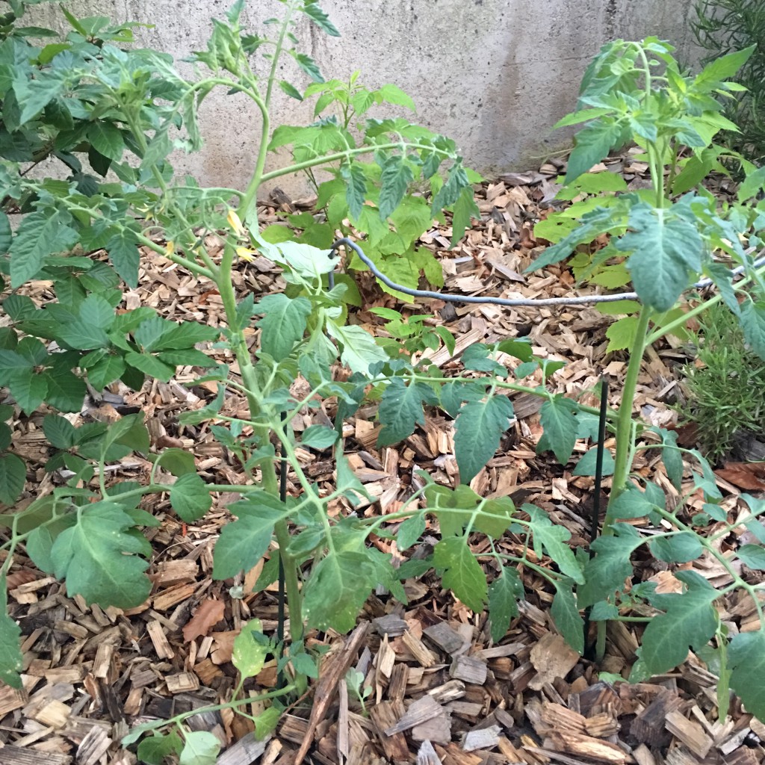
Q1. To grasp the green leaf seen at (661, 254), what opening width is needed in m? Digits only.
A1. 0.054

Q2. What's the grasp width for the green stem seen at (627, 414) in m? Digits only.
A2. 0.011

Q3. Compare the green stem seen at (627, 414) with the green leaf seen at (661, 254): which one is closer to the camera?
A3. green leaf

